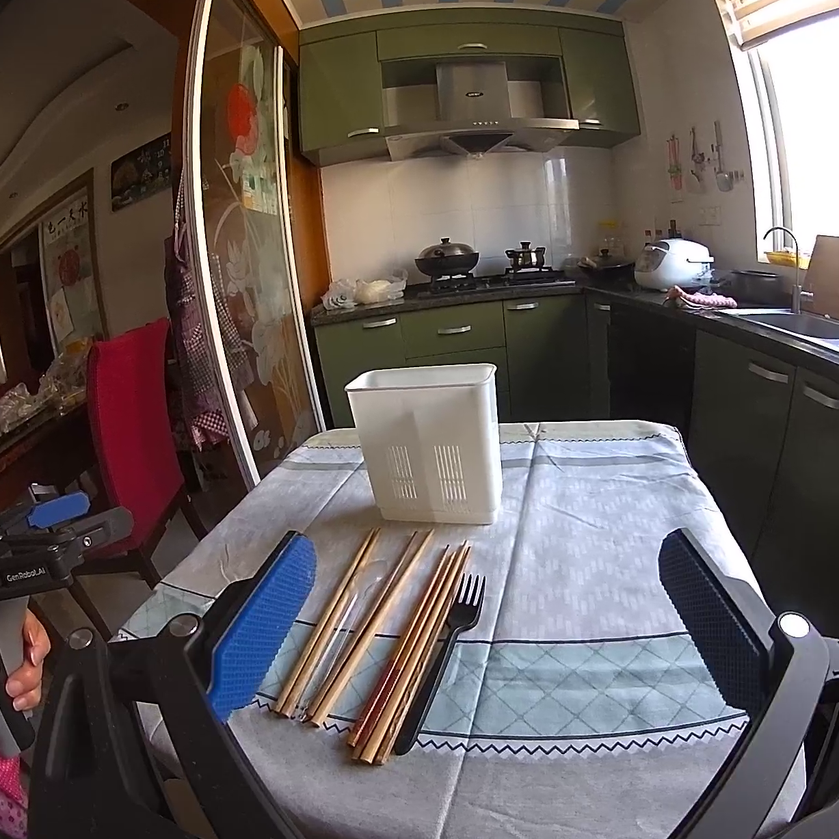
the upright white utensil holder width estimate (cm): 14
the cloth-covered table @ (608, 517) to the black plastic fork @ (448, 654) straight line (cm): 23
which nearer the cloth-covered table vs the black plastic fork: black plastic fork
